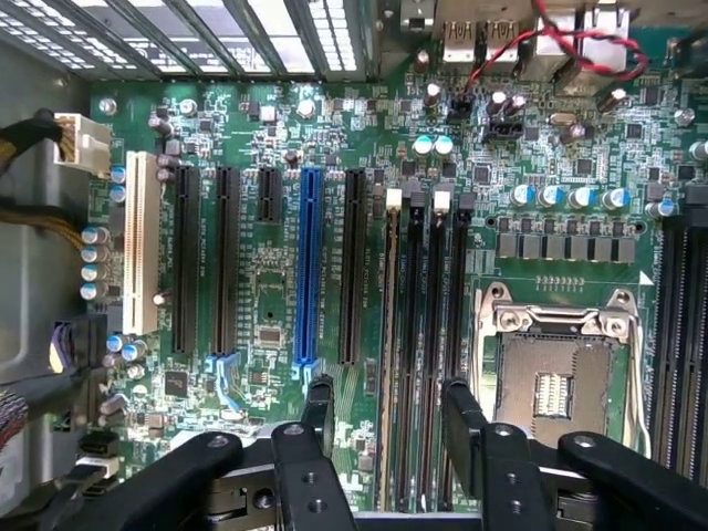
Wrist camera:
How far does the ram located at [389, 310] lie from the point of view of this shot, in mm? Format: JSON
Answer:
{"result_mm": 203}
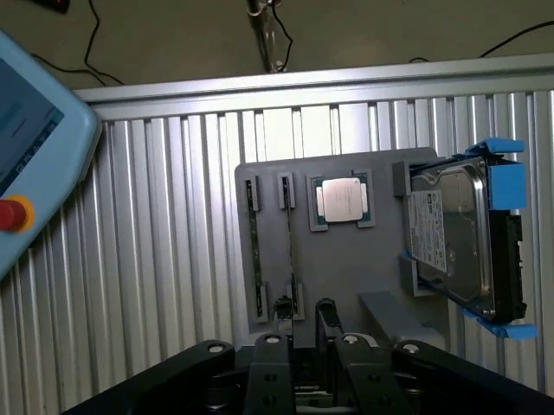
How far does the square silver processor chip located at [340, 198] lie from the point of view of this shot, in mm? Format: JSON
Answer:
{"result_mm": 335}
